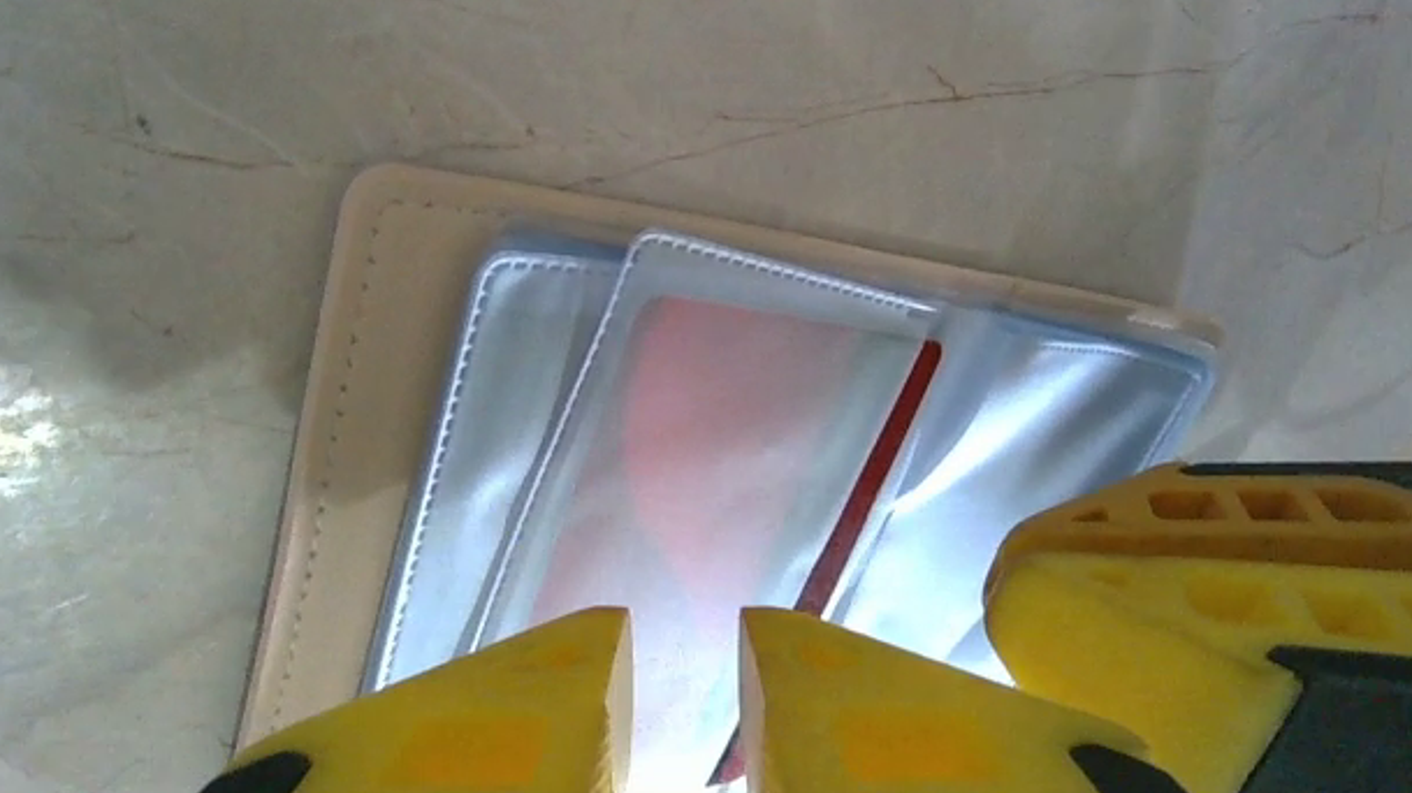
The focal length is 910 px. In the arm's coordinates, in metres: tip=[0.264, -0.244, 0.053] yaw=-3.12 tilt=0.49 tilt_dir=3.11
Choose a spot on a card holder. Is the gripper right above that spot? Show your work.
Card holder: pixel (339, 425)
Going straight down, the gripper lands at: (554, 467)
Offset right in the picture ≈ -0.025 m
Offset up in the picture ≈ 0.015 m
Picture right, in the arm's axes = (cos(yaw), sin(yaw)) = (cos(-3.12), sin(-3.12)) = (-1.000, -0.022)
Picture up, in the arm's axes = (-sin(yaw), cos(yaw)) = (0.022, -1.000)
Move = offset right × picture right + offset up × picture up = -0.025 × (-1.000, -0.022) + 0.015 × (0.022, -1.000) = (0.025, -0.014) m
Target = tip + move = (0.264, -0.244) + (0.025, -0.014) = (0.289, -0.258) m
Distance to move = √(0.025² + (-0.014)²) = 0.029 m
Lined up (within 0.02 m)? 0.029 ≥ 0.02, so no
